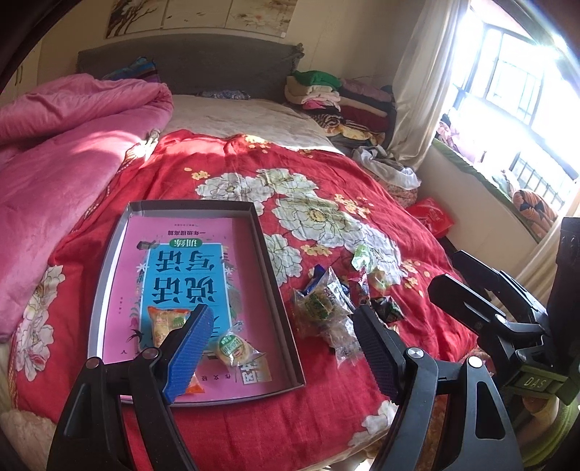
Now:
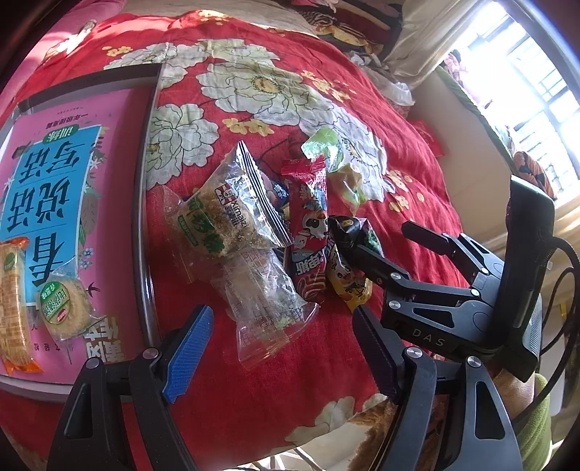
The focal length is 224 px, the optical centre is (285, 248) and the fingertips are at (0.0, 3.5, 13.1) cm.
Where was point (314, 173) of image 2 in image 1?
[361, 277]
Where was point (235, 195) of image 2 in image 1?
[332, 291]
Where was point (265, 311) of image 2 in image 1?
[349, 341]
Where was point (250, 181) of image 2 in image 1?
[336, 285]
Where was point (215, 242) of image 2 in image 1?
[323, 313]
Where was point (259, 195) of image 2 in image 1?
[340, 291]
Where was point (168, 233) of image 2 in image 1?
[294, 312]
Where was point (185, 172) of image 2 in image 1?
[290, 280]
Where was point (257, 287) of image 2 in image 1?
[345, 331]
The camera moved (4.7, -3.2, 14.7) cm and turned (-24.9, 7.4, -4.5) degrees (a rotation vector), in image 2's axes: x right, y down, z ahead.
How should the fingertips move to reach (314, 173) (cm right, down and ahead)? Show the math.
Match in image 1: (361, 277)
Lens distortion: too large to triangulate
Depth ≈ 14.4 cm
Right of the camera ≈ 1.9 cm
Down from the camera ≈ -5.0 cm
Offset = (right, down, depth) - fingertips = (1.9, -5.0, 14.4) - (0.0, 3.5, 13.1) = (1.9, -8.5, 1.3) cm
Would closing now pinch that exact spot? no
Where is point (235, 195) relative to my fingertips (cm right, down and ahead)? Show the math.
Match in image 1: (332, 291)
Lens distortion: small
Without the rotation = (332, 291) rotated by (24.9, -7.4, 4.5) degrees = (303, 195)
Shift in x = 303 - 235 = 68 px
Pixels from centre = 303 - 285 = 18 px
Depth = (focal length * move right - pixels from centre * move ahead) / shift = (224 * 4.7 - 18 * 14.7) / 68 = (1052.8 - 264.6) / 68 = 788.2 / 68 = 11.6 cm
Right of the camera = (x - centre x) * depth / focal length = (235 - 285) * 11.6 / 224 = -2.6 cm
Down from the camera = (y - centre y) * depth / focal length = (195 - 248) * 11.6 / 224 = -2.7 cm
Offset = (right, down, depth) - fingertips = (-2.6, -2.7, 11.6) - (0.0, 3.5, 13.1) = (-2.6, -6.2, -1.5) cm
Would closing now pinch that exact spot? no
